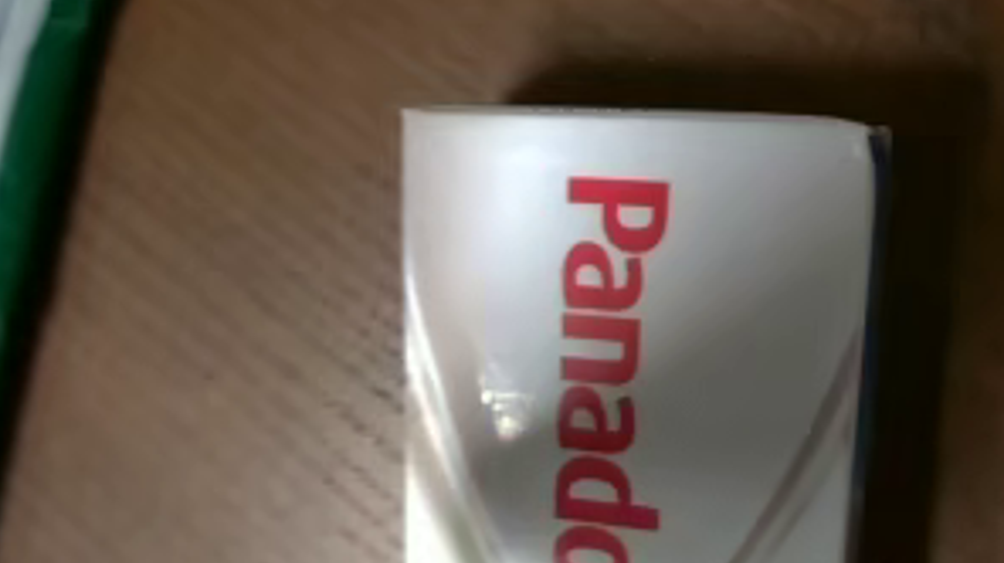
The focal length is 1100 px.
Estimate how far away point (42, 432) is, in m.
0.171
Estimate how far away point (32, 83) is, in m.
0.150
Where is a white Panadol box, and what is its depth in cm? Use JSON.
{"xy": [635, 242], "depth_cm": 11.0}
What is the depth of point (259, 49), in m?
0.149
